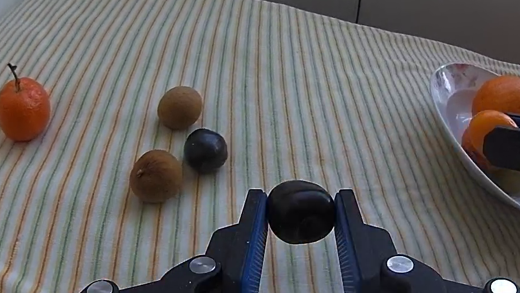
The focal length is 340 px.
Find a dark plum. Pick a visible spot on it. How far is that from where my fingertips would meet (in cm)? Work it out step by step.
Where the fingertips would meet: pixel (300, 201), depth: about 13.1 cm
Dark plum: pixel (300, 210), depth: about 10.7 cm
Forward = object depth - fingertip depth = 10.7 - 13.1 = -2.4 cm
Right of the fingertips: about 0.0 cm
Down from the fingertips: about -0.3 cm
Total distance = sqrt(forward^2 + right^2 + down^2) = sqrt((-2.4)^2 + 0.0^2 + (-0.3)^2) = 2.4 cm
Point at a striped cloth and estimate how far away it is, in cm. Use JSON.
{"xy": [308, 86], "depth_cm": 25.9}
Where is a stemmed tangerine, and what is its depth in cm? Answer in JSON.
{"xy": [22, 103], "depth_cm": 14.3}
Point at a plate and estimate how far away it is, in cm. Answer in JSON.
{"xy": [453, 98], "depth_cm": 27.6}
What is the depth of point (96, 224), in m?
0.138
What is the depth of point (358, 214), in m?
0.101
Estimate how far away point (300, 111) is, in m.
0.236
